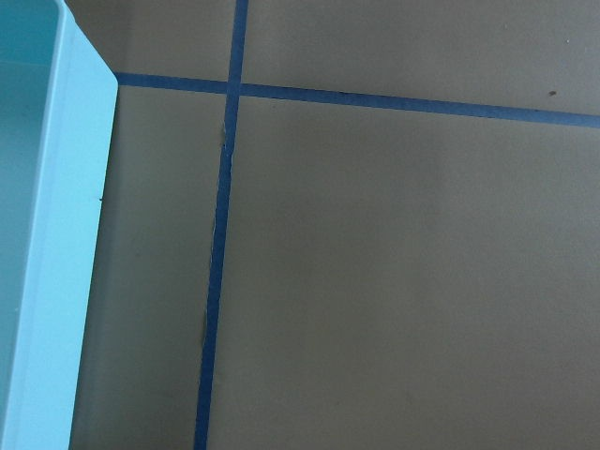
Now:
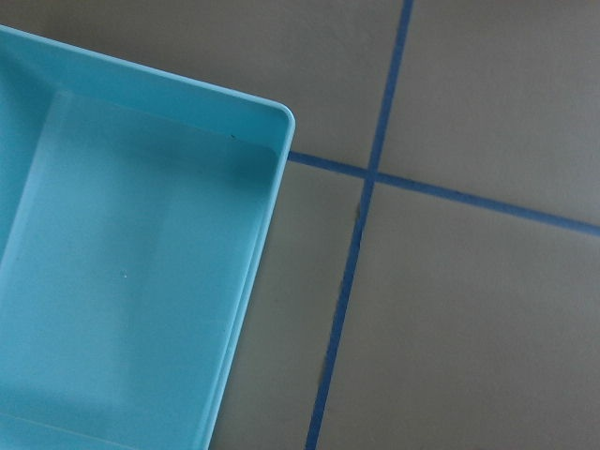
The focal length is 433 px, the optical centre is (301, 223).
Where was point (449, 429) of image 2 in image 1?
[368, 378]
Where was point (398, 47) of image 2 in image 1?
out of view
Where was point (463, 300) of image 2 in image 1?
[365, 221]
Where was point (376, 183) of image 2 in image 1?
[241, 96]
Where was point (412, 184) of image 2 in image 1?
[285, 91]
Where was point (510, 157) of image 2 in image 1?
[401, 40]
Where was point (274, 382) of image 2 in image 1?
[148, 351]
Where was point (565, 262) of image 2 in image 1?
[486, 159]
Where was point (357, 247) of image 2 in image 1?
[228, 176]
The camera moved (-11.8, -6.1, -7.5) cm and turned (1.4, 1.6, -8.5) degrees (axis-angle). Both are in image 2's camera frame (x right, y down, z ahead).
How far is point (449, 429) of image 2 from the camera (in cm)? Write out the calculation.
Same point in image 1: (368, 378)
Lens distortion: small
With the camera's turn undone = (368, 378) rotated by (-1.4, -1.6, 8.5) degrees = (332, 397)
Shift in x = 332 - 449 = -117 px
Pixels from centre = 332 - 301 = 31 px
Depth = (focal length * move right - pixels from centre * move ahead) / shift = (433 * (-11.8) - 31 * (-7.5)) / (-117) = (-5109.4 - (-232.5)) / (-117) = -4876.9 / (-117) = 41.7 cm
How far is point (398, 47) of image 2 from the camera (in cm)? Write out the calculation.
Same point in image 1: out of view, so can't triangulate
Depth by eye ~ 44.1 cm
